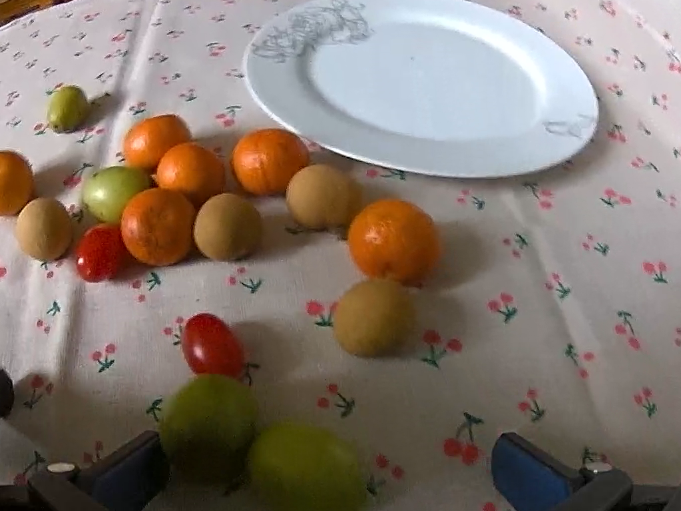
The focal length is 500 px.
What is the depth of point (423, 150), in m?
0.22
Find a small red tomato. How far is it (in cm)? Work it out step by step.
Location: (212, 349)
Edges: (180, 341), (242, 348)
Span in the image = √((242 - 180)² + (348 - 341)²) = 62 px
Physical span ≈ 2.2 cm
Distance = focal length × physical span / span in the image = 500 × 2.2 / 62 = 17.7 cm
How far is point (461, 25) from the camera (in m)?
0.29
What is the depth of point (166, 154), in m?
0.20
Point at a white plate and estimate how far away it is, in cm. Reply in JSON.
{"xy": [409, 81], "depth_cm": 26.0}
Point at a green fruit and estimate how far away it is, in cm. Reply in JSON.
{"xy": [305, 472], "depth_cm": 13.2}
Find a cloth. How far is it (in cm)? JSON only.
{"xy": [656, 304], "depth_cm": 18.7}
